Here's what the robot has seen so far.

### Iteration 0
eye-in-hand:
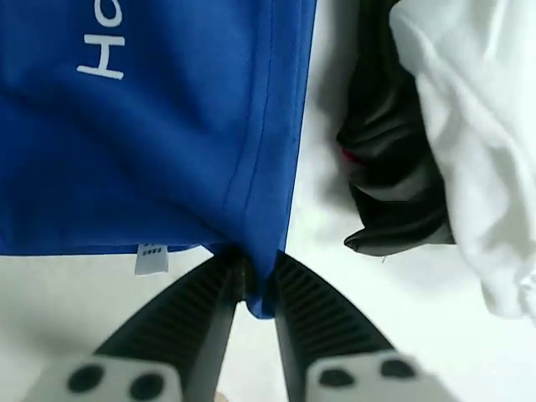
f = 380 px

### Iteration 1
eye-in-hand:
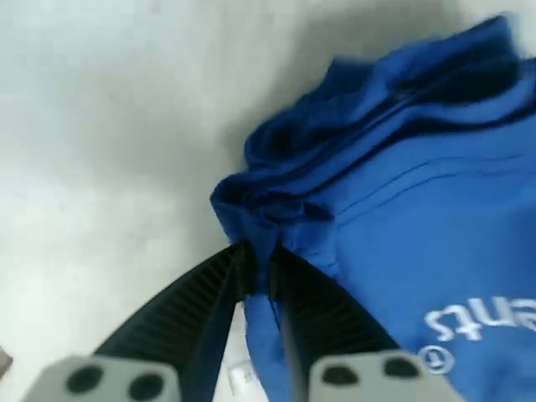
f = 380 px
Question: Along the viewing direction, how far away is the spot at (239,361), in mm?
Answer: 183 millimetres

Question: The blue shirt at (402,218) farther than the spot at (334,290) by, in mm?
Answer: 25 millimetres

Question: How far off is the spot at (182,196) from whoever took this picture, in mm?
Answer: 149 millimetres

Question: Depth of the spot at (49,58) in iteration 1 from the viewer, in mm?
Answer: 130 millimetres

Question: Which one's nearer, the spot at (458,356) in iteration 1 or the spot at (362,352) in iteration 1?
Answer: The spot at (362,352) in iteration 1

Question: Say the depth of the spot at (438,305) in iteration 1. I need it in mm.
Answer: 145 millimetres

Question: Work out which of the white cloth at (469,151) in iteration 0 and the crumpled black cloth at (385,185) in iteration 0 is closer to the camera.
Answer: The white cloth

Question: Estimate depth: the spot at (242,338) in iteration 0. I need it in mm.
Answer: 233 millimetres

